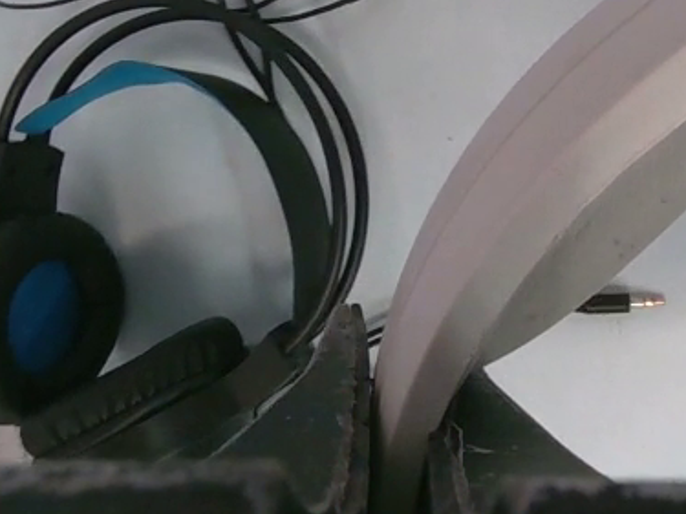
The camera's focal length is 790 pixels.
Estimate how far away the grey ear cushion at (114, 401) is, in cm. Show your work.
Physical span ≈ 9.7 cm
Opposite edges: (26, 451), (239, 332)
Span in the image = sqrt((239 - 26)^2 + (451 - 332)^2) = 244 px
Depth = focal length * physical span / span in the image = 790 * 9.7 / 244 = 31.4 cm
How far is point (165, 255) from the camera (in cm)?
39.6
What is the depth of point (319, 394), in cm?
10.0
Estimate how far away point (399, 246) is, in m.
0.35
